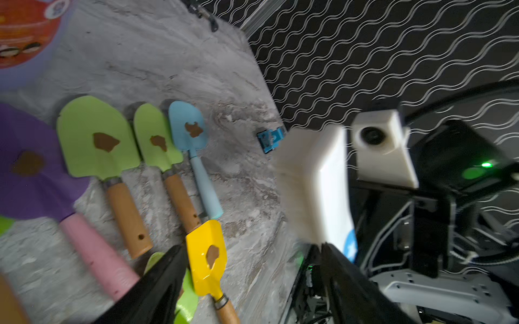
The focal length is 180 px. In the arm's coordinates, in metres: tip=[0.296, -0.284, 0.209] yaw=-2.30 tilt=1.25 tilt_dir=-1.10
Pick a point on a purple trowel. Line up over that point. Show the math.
Purple trowel: at (40, 191)
Spot straight below the gripper: (134, 272)
Offset right in the image ≈ -0.097 m
Offset up in the image ≈ 0.057 m
Image right, in the arm's axes = (cos(yaw), sin(yaw)) = (cos(-2.30), sin(-2.30)) = (-0.666, -0.746)
Image up, in the arm's axes = (-sin(yaw), cos(yaw)) = (0.746, -0.666)
Move = offset right × image right + offset up × image up = -0.097 × (-0.666, -0.746) + 0.057 × (0.746, -0.666) = (0.107, 0.034) m
New position = tip + move = (0.296, -0.284) + (0.107, 0.034) = (0.403, -0.250) m
Length of the move = √(0.107² + 0.034²) = 0.112 m
Lined up already (within 0.02 m)? 0.112 ≥ 0.02, so no
